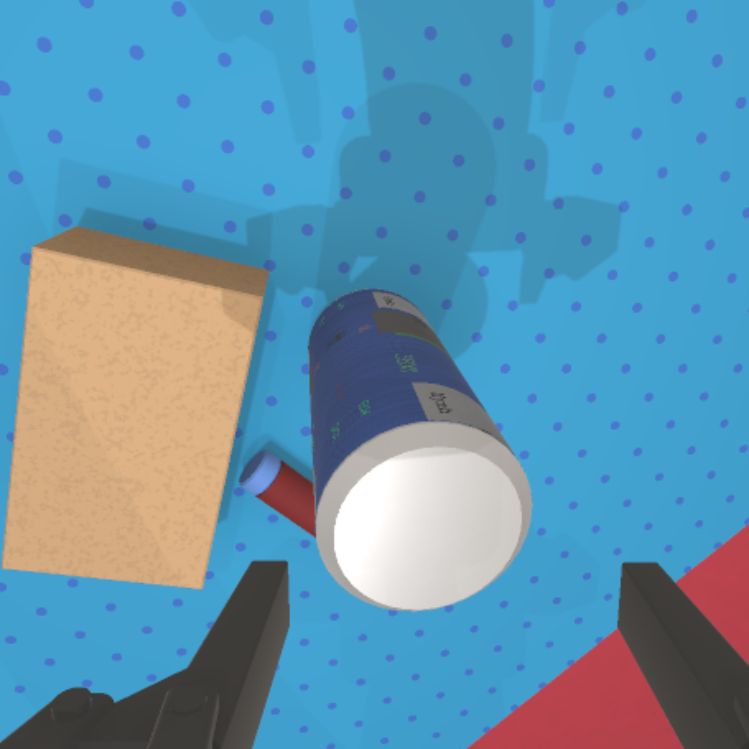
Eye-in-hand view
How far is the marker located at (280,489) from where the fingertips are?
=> Approximately 157 mm.
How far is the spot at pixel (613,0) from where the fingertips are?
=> Approximately 227 mm.
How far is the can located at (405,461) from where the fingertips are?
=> Approximately 30 mm.
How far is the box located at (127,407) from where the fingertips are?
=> Approximately 145 mm.
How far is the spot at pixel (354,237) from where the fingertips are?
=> Approximately 164 mm.
